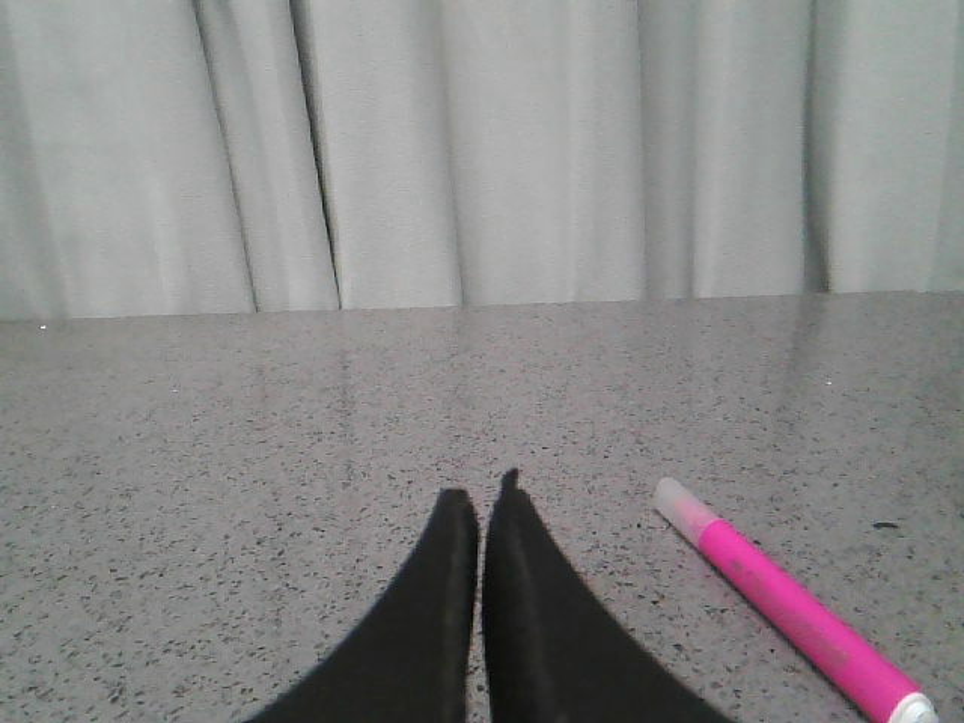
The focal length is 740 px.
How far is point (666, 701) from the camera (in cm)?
6.4
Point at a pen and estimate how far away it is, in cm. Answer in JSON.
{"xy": [868, 678], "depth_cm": 21.4}
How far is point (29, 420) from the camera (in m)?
0.451
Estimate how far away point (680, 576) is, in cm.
28.2
